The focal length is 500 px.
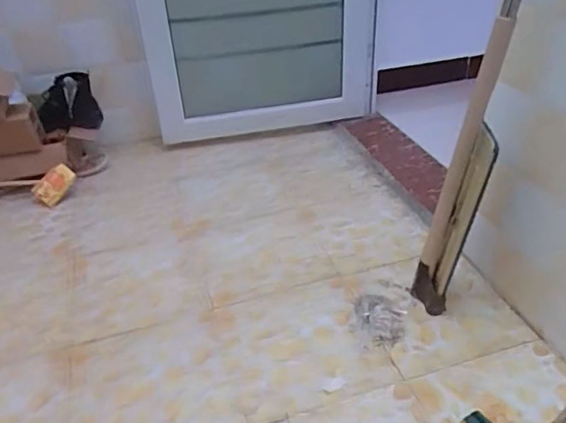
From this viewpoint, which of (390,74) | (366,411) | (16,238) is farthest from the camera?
(390,74)

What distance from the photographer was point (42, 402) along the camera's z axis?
880 millimetres

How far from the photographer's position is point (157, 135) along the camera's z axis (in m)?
1.65

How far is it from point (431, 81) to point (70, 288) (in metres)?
1.57

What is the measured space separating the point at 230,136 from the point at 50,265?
2.330 ft

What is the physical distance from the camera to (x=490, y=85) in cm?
83.6

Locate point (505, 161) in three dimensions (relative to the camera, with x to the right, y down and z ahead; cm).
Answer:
(40.9, -9.2, 92.8)

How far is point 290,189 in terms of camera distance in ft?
4.75

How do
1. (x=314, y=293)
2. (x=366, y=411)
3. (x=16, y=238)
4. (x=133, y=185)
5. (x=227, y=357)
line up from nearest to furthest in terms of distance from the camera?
1. (x=366, y=411)
2. (x=227, y=357)
3. (x=314, y=293)
4. (x=16, y=238)
5. (x=133, y=185)

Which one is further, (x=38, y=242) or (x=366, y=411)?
(x=38, y=242)

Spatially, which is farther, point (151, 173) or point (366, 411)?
point (151, 173)

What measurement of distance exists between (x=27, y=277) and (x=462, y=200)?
38.17 inches

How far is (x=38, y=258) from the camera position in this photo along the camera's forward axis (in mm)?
1206

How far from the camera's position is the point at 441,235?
3.309ft

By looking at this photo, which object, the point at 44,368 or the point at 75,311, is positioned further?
the point at 75,311

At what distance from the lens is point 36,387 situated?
0.91 m

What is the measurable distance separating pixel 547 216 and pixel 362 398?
47.2cm

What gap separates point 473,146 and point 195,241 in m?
0.70

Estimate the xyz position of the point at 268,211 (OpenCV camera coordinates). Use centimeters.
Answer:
(-3.9, -0.1, 136.9)

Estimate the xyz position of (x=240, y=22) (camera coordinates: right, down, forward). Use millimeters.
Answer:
(-127, -562, 1484)

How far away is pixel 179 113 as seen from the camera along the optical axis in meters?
1.60

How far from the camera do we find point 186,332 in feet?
3.38

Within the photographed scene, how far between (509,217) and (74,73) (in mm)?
1147
